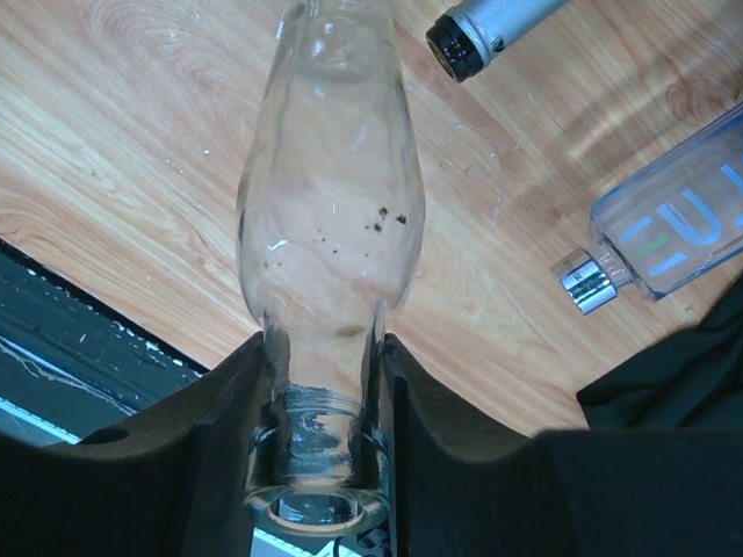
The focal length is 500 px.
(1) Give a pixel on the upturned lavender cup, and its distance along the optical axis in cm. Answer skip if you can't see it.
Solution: skip
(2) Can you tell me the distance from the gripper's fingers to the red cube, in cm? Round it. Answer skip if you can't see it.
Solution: skip
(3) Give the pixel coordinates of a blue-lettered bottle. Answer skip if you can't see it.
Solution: x=716, y=209
